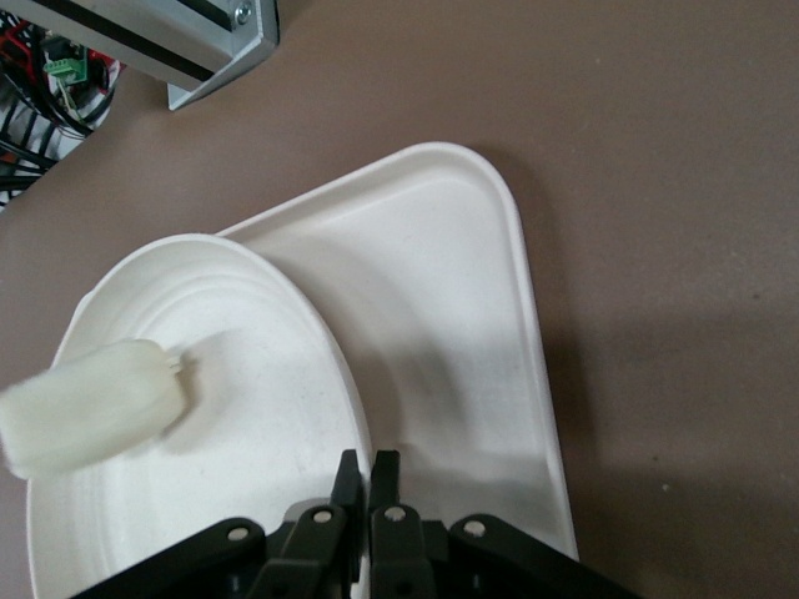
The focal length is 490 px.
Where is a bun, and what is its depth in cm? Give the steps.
Location: (88, 406)
Opposite edges: (75, 358), (111, 457)
Size in pixels = √((111 - 75)² + (457 - 358)²) = 105 px
Physical size ≈ 4.3 cm
Depth = focal length · physical size / size in pixels = 490 · 4.3 / 105 = 20.1 cm
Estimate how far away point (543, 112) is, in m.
0.152
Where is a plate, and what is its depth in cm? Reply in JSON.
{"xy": [237, 499], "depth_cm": 20.5}
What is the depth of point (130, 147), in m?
0.299
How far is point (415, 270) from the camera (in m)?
0.167
